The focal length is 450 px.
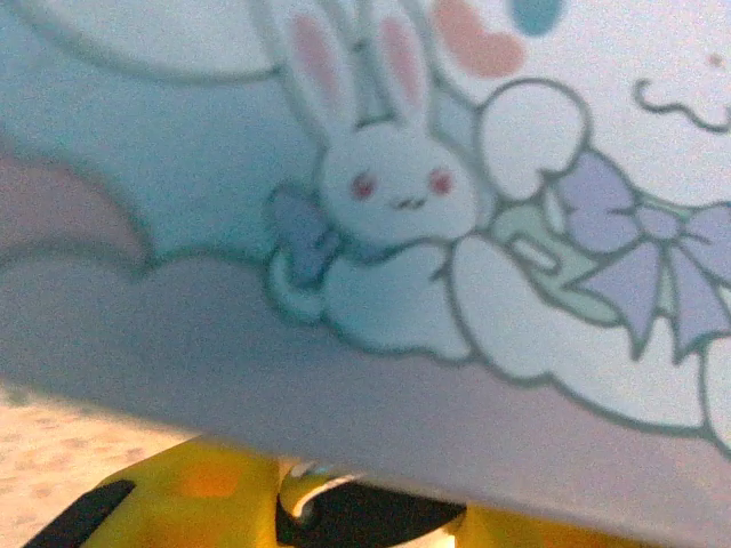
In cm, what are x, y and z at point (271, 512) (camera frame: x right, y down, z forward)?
(-1.2, 3.2, 5.8)

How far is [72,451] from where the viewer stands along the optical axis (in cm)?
10.0

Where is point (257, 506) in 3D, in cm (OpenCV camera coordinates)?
(-1.4, 3.1, 5.8)

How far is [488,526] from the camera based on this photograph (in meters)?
0.058

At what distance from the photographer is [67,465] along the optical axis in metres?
0.099

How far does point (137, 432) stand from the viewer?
0.334ft

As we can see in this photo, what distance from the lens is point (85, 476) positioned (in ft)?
0.327

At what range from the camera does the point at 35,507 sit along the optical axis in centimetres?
9.8

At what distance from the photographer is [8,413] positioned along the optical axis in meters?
0.099

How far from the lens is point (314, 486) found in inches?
2.45

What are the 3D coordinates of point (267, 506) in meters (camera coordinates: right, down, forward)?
(-0.013, 0.031, 0.059)

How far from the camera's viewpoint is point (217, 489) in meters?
0.061
